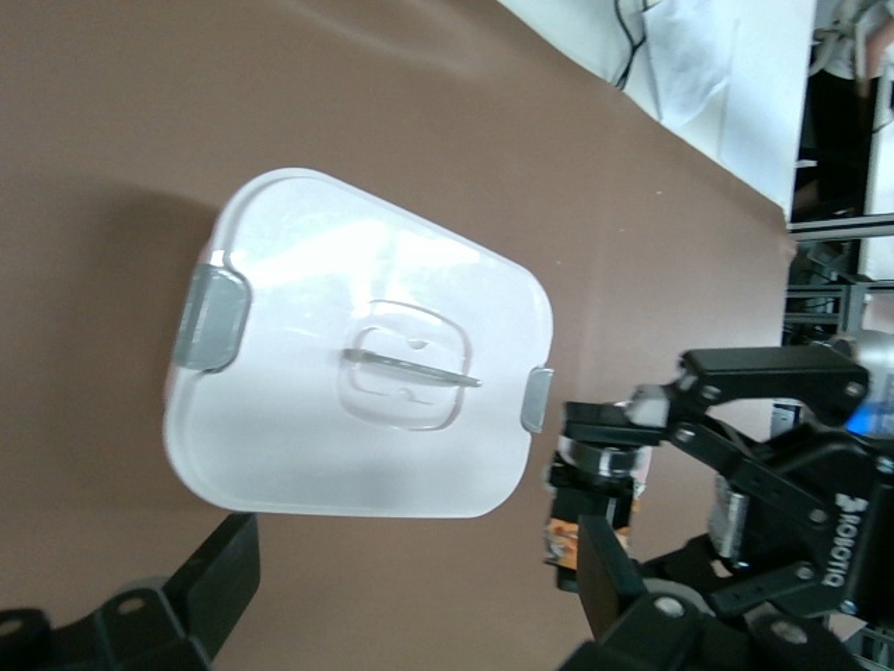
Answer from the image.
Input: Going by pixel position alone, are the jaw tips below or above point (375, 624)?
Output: The jaw tips appear above point (375, 624) in the 2D image.
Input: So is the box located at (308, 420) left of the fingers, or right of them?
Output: From what I can see, left.
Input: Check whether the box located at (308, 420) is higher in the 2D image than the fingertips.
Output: Yes.
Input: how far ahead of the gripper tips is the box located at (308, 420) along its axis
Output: Approximately 21.3 centimeters.
